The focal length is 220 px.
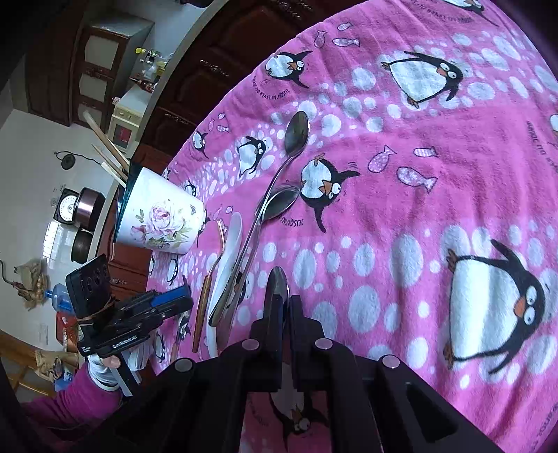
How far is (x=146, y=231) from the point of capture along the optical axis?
242 millimetres

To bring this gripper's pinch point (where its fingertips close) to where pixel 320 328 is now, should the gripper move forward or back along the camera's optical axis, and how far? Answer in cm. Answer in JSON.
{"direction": "back", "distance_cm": 3.7}

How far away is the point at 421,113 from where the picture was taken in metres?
0.092

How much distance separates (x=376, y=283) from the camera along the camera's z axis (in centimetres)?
9.4

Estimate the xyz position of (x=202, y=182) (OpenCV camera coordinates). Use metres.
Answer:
(-0.129, -0.108, 0.325)

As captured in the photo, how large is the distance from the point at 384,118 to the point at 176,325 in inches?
12.59

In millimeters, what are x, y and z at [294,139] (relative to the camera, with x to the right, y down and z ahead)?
(12, -93, 168)

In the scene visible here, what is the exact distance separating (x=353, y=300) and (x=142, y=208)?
10.06 inches

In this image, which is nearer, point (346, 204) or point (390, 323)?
point (390, 323)

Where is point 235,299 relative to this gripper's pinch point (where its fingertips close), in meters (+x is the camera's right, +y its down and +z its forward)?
(-0.039, 0.007, 0.044)

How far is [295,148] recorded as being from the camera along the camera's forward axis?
0.556 feet

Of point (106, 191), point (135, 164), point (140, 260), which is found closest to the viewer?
point (135, 164)

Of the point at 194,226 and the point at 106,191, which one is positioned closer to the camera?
the point at 194,226

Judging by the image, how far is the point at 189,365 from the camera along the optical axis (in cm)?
6.7

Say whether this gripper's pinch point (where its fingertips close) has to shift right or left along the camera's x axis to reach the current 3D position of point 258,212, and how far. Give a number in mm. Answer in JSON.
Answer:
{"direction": "left", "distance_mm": 20}

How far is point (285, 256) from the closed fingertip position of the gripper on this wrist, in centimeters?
3.5

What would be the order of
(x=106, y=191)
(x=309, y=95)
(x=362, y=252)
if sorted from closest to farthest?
(x=362, y=252) < (x=309, y=95) < (x=106, y=191)

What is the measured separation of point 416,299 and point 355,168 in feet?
0.281

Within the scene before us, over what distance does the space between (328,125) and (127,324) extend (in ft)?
0.914

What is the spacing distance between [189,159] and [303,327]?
356 mm

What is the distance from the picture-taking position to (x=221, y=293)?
0.182 m

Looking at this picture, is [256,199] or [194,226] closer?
[256,199]

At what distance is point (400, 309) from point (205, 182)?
317 mm

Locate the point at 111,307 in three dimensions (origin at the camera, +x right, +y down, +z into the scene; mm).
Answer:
(-227, 80, 212)

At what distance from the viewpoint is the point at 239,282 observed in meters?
0.175

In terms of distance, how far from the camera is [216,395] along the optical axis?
2.04 inches

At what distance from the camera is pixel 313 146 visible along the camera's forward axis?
156 millimetres
